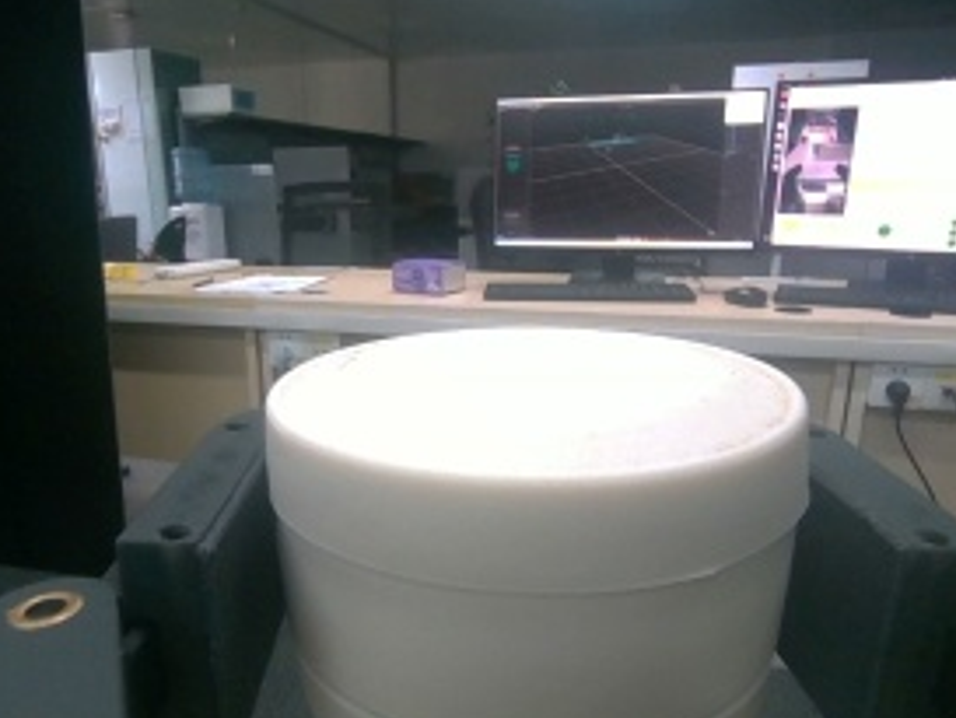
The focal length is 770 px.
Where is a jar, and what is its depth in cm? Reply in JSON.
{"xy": [537, 544], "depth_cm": 5.8}
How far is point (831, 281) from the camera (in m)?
1.63
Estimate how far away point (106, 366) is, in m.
1.38
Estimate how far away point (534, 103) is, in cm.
177.5
